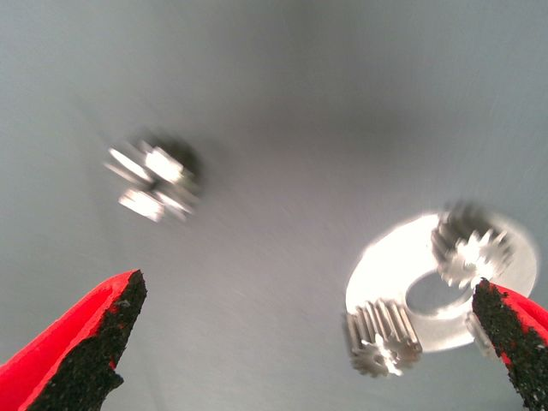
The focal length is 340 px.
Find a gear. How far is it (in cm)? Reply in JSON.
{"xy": [385, 346], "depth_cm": 23.3}
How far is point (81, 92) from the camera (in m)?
0.176
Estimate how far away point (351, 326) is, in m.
0.256
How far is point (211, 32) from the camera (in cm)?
16.5
